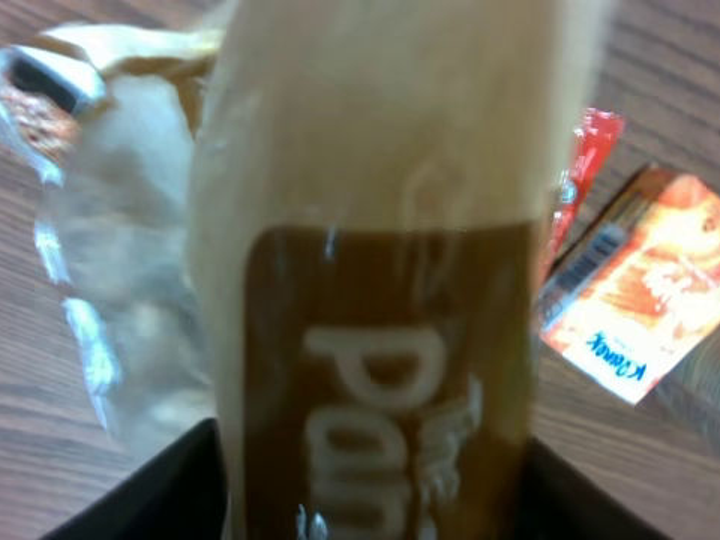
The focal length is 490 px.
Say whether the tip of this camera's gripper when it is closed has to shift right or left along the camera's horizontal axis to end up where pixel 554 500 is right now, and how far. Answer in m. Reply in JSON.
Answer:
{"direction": "right", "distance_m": 0.026}

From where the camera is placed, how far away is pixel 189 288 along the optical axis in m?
0.177

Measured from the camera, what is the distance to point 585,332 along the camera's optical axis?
0.173 metres

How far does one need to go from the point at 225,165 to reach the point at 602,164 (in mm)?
134

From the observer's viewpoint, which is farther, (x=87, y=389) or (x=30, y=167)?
(x=87, y=389)

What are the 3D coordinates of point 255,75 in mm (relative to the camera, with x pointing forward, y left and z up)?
(156, 33, 62)

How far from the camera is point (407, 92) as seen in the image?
0.153 m

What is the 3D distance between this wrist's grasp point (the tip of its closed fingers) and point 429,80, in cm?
11.3

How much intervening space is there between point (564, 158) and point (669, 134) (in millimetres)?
42

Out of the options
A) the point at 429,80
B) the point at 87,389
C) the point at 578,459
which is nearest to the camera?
the point at 429,80

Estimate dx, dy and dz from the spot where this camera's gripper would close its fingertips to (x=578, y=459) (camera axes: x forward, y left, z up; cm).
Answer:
(13.3, -10.2, -5.5)

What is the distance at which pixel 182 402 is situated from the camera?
0.196 meters

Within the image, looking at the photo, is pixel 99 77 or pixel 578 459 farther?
pixel 578 459

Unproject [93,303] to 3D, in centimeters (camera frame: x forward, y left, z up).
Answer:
(18.7, 10.2, -1.3)

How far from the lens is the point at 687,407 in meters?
0.179

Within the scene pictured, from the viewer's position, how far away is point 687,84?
0.168 m

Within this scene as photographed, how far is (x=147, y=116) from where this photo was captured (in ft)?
0.528

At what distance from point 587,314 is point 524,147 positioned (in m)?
0.063

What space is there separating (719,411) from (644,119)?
10.5 cm

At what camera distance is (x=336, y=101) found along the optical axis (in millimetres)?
152

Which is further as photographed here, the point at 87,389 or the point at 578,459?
the point at 578,459

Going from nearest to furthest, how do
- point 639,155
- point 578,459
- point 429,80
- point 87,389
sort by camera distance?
point 429,80 < point 639,155 < point 87,389 < point 578,459

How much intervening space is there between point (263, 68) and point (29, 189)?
97 mm

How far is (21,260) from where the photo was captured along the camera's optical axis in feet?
0.607

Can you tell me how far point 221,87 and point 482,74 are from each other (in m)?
0.085

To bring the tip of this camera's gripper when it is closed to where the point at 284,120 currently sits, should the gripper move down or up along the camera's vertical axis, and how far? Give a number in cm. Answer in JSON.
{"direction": "up", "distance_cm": 8.2}

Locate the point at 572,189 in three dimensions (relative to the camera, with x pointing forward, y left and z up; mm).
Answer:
(173, -76, 29)
